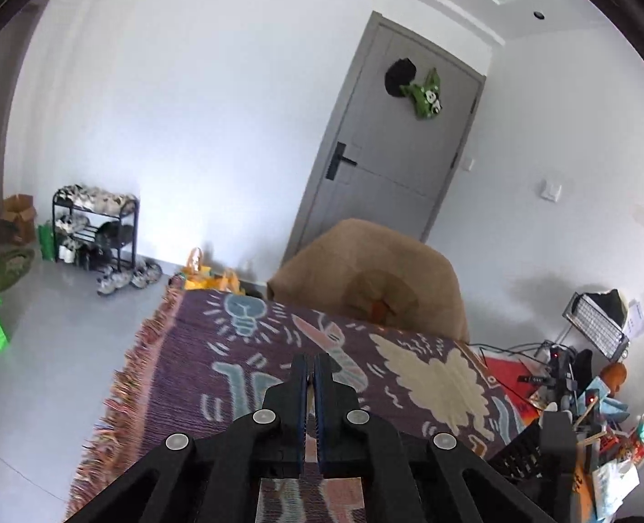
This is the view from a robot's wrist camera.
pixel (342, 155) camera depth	156.6 centimetres
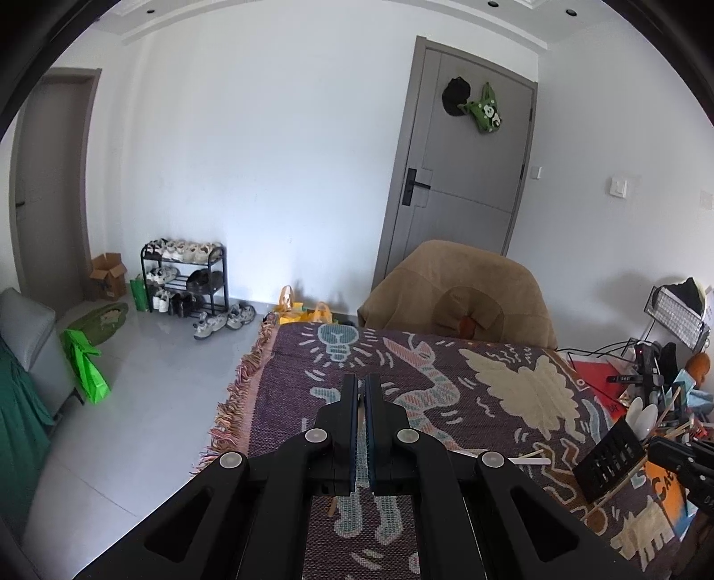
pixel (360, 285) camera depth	181.3 centimetres
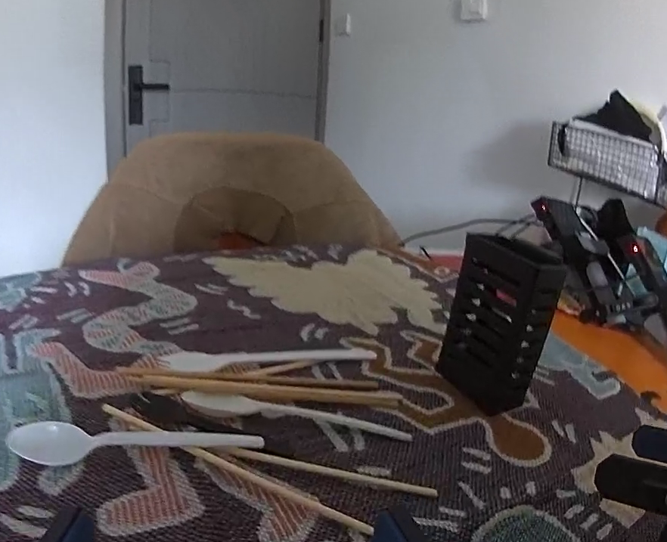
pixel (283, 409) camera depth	29.1 centimetres
